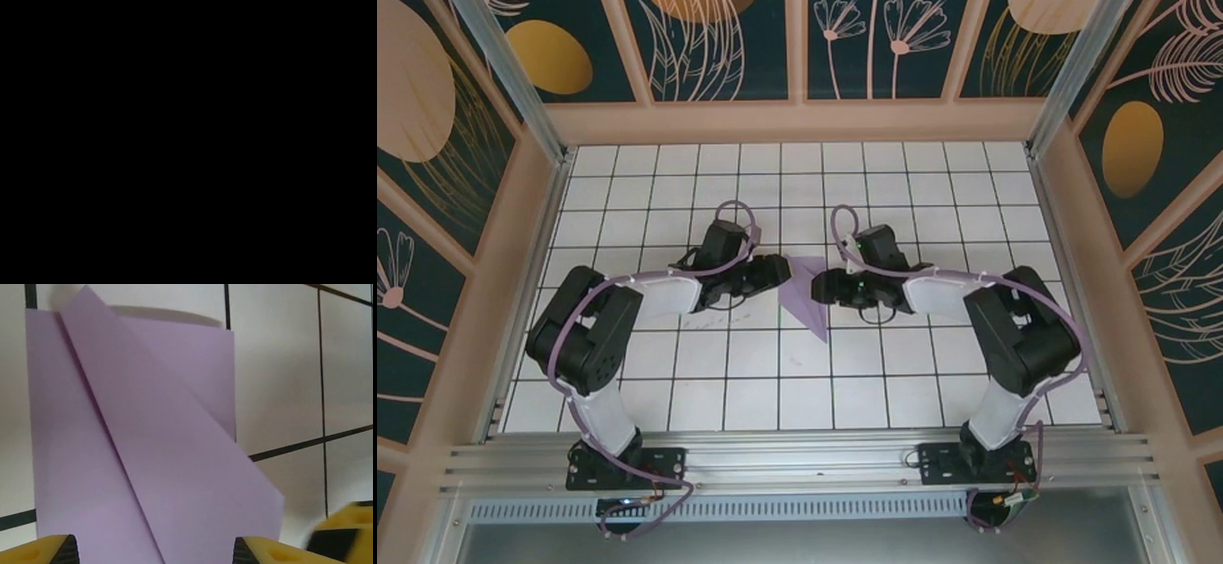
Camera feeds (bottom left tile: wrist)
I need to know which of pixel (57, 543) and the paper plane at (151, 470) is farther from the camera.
The paper plane at (151, 470).
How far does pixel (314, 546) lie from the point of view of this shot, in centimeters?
18.5 centimeters.
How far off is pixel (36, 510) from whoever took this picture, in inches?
4.6 inches.
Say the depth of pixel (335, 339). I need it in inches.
10.9 inches.
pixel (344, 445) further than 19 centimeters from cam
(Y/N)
Y.
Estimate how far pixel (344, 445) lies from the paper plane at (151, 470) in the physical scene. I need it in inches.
7.6 inches.
